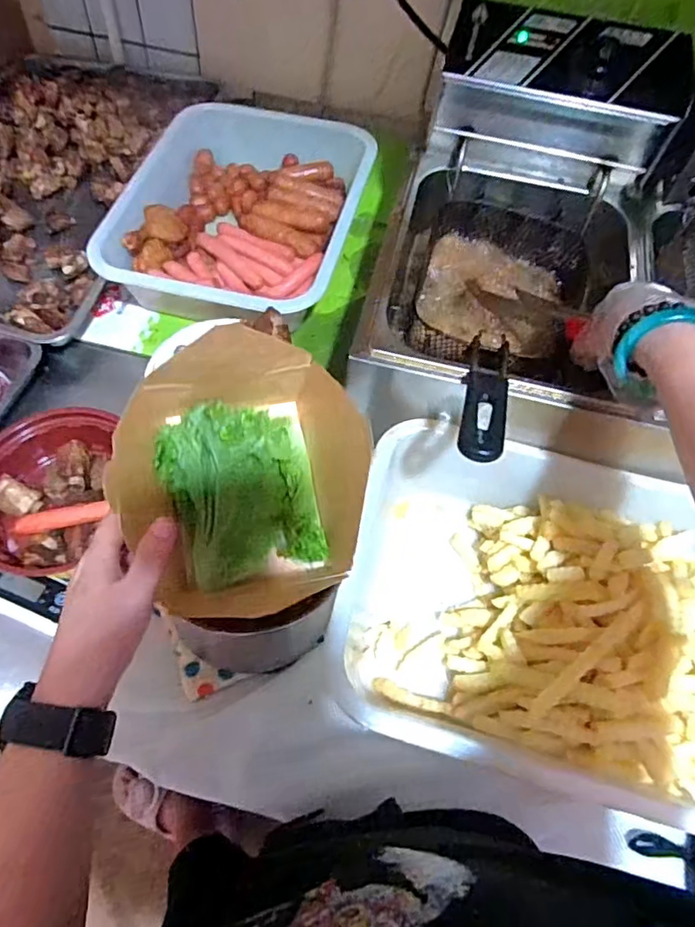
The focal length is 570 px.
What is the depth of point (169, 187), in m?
0.73
